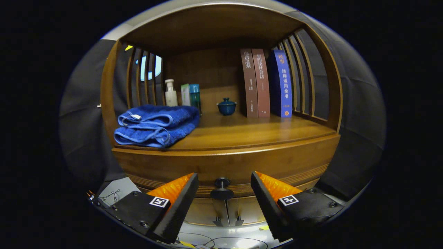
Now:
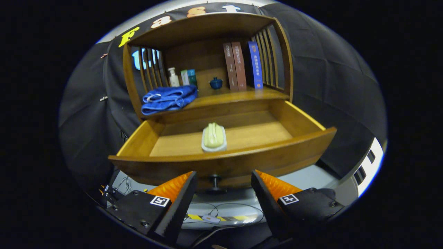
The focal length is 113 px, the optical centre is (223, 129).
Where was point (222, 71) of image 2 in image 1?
[236, 91]
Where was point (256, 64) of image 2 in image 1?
[285, 81]
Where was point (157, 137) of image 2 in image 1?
hidden
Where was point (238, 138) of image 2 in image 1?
hidden
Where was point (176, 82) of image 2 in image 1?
[173, 100]
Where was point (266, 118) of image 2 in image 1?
hidden
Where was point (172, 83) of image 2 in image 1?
[167, 101]
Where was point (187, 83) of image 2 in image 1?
[187, 102]
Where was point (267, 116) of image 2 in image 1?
hidden
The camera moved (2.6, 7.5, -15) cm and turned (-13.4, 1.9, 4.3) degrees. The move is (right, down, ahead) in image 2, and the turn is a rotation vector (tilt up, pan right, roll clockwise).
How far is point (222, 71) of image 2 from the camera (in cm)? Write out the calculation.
Same point in image 1: (236, 91)
Lens distortion: too large to triangulate
Depth by eye ≈ 55.9 cm
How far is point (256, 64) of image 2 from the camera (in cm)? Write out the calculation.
Same point in image 1: (285, 81)
Lens distortion: too large to triangulate
Depth by eye ≈ 38.5 cm
